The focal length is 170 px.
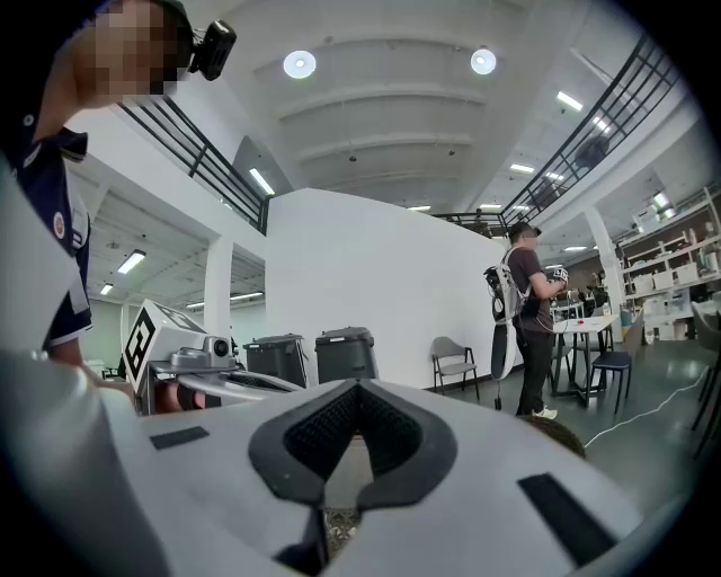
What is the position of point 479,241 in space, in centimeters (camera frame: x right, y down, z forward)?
(182.8, -83.8, 224.4)

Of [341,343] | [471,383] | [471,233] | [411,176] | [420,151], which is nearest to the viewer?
[341,343]

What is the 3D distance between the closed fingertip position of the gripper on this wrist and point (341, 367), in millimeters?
1496

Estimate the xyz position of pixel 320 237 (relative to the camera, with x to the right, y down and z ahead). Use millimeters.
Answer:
(-599, -888, 2452)

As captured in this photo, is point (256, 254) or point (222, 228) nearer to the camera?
point (222, 228)

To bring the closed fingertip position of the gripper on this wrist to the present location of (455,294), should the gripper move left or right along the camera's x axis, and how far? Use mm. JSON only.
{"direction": "right", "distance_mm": 1326}

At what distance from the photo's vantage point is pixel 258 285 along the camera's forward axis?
3991 mm

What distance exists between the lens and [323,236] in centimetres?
244.8

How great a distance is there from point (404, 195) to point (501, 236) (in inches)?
145.13

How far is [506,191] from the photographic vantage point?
464.2 centimetres

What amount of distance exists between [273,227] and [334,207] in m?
1.09

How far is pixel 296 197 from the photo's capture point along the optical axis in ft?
8.60

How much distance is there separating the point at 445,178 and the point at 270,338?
6.94 m

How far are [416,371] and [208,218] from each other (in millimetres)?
3137

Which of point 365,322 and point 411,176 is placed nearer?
point 365,322

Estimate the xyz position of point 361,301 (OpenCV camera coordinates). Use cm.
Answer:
(1.0, 7.1, 226.6)

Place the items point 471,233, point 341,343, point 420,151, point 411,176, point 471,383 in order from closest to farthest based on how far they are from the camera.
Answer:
point 341,343
point 471,383
point 471,233
point 420,151
point 411,176

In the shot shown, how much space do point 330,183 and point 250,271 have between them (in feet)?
12.71

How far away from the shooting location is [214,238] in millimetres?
1621

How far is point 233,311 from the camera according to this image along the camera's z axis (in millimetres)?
4699

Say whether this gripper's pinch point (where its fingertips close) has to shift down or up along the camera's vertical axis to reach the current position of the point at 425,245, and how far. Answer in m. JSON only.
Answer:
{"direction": "up", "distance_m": 0.784}

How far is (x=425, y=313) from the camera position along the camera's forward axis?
217.9 cm

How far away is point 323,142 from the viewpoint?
3630 mm

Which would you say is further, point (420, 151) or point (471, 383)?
point (420, 151)

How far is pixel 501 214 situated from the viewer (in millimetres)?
3696

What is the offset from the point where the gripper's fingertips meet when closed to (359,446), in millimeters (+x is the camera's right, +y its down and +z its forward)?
(6, 510, 408)

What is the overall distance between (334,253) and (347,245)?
8.88 inches
